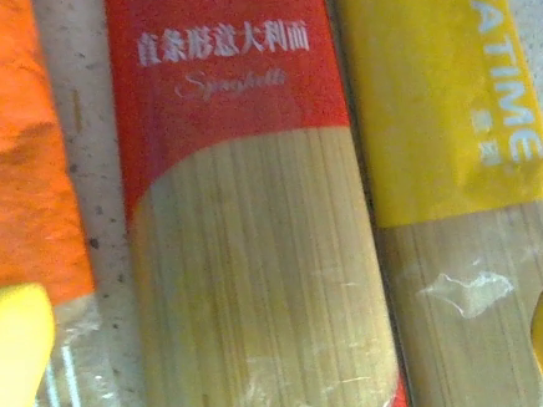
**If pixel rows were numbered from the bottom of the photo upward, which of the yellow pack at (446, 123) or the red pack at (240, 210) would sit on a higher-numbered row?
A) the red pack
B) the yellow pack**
B) the yellow pack

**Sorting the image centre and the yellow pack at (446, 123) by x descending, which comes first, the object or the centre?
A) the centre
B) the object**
B) the object

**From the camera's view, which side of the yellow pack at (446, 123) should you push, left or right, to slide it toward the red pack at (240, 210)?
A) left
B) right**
B) right

